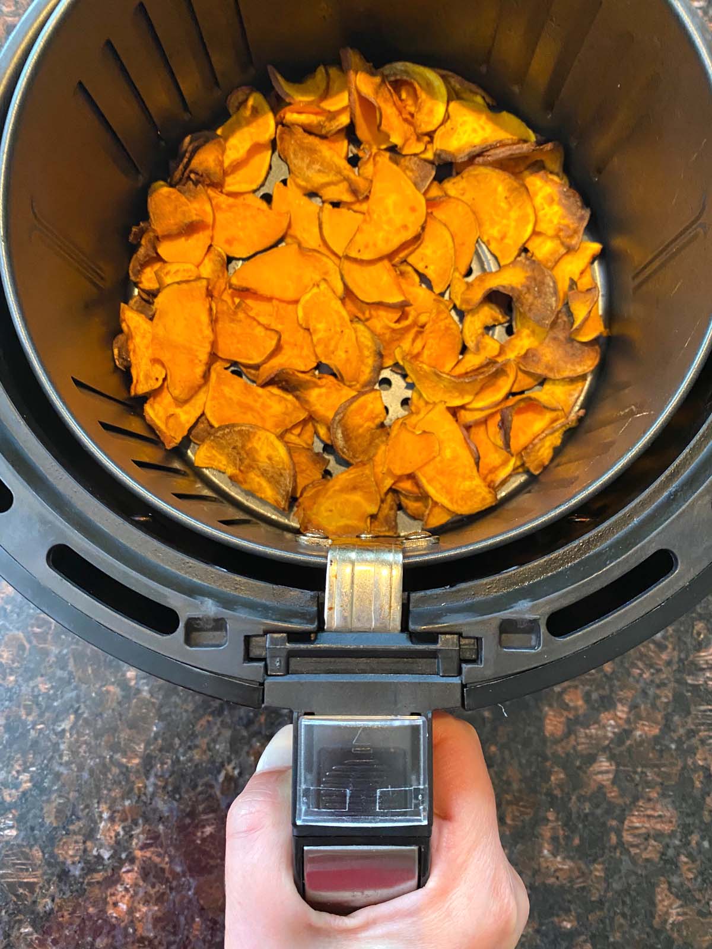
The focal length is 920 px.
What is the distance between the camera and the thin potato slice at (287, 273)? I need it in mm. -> 368 millimetres
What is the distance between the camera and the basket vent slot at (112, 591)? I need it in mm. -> 280 millimetres
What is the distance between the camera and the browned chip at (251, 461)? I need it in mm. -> 353 millimetres
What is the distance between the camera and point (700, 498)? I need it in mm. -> 263 millimetres
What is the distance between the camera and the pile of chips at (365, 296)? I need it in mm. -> 363 millimetres
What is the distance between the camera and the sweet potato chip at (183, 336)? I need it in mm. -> 351 millimetres
